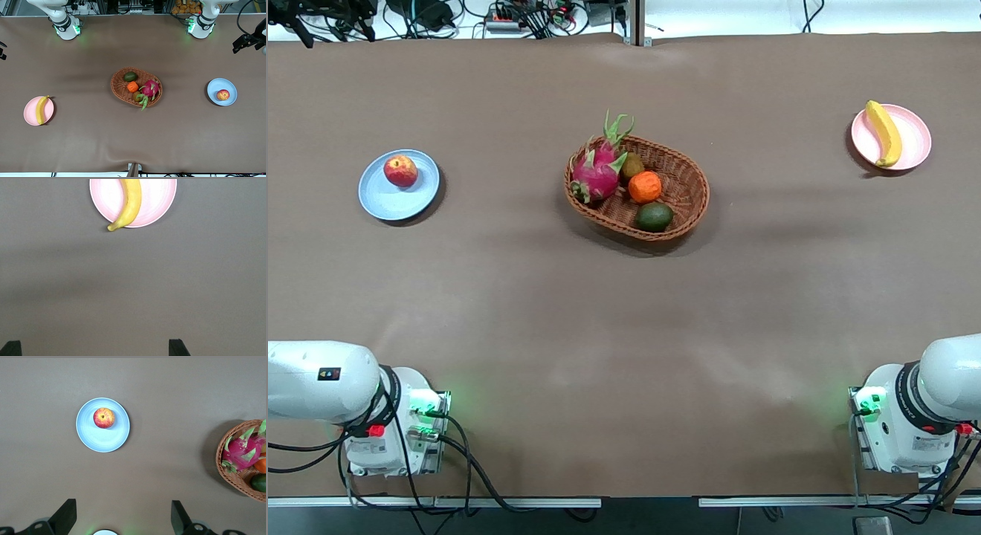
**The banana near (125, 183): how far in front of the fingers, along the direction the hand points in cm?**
~40.8 cm

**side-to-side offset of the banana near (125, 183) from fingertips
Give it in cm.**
4.5 cm right

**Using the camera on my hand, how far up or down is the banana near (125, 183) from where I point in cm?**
16.6 cm up

